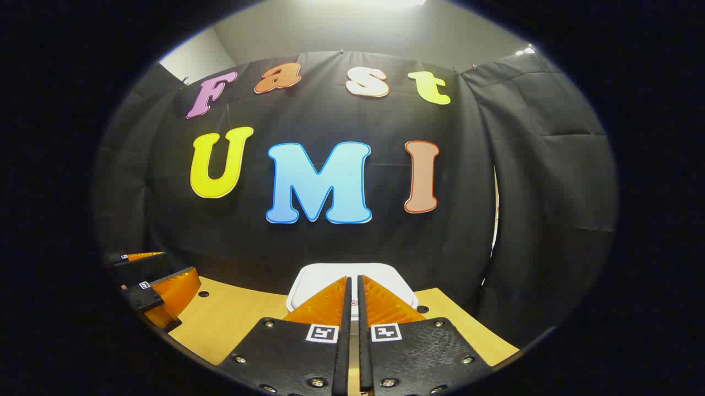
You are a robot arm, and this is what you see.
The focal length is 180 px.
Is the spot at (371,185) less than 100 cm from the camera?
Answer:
yes
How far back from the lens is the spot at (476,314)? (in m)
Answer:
approx. 0.502 m
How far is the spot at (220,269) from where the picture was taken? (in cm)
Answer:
approx. 51.7 cm
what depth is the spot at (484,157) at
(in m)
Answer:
approx. 0.573 m
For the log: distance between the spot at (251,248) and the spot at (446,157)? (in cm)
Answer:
approx. 84.1 cm
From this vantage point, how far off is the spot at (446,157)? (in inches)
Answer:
approx. 24.2 in
